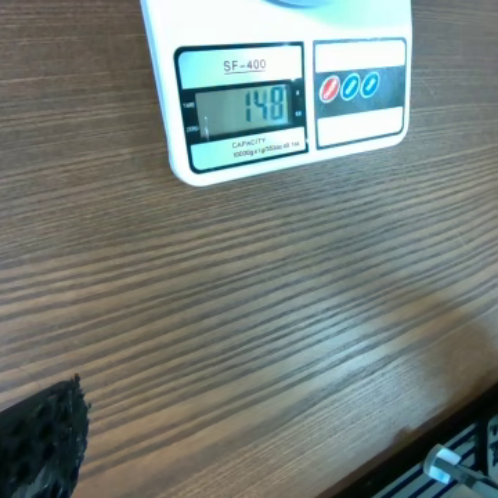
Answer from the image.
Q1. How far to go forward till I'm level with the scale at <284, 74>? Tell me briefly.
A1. 16.5 centimetres along the approach axis.

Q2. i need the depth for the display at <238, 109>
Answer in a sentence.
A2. That's 21.2 centimetres.

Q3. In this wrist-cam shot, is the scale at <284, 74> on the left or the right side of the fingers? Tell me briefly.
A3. Going by the photo, left.

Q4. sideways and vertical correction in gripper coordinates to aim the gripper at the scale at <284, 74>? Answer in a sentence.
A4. Move 1.0 centimetres left and 5.3 centimetres up.

